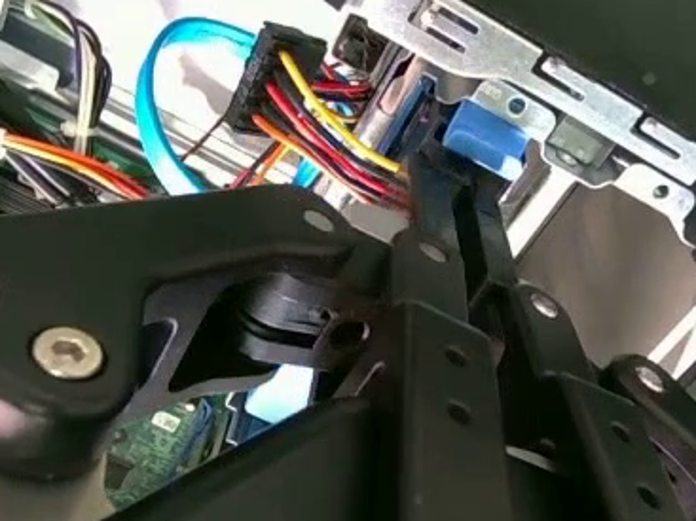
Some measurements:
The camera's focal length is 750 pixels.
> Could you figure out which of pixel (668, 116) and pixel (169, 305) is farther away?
pixel (668, 116)
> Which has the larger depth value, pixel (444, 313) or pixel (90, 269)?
pixel (444, 313)
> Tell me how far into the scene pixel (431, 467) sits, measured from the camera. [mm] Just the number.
75
